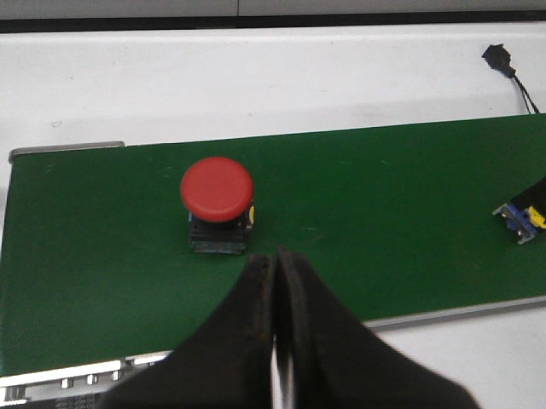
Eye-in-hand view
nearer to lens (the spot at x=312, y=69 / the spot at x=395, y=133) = the spot at x=395, y=133
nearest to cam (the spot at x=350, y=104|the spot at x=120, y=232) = the spot at x=120, y=232
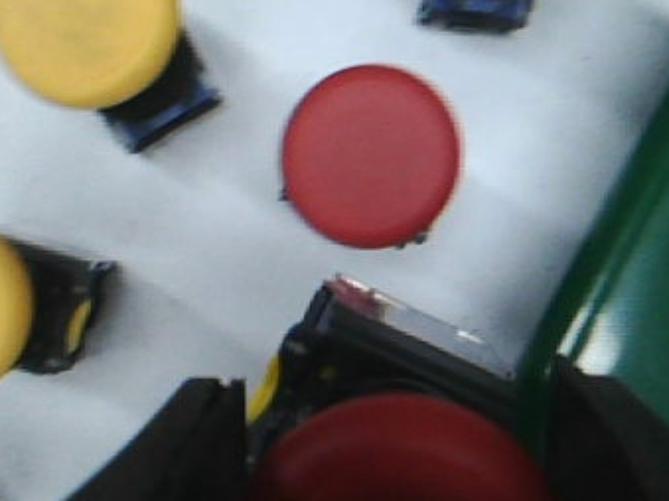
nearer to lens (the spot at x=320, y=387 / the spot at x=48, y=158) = the spot at x=320, y=387
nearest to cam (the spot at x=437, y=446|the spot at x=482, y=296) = the spot at x=437, y=446
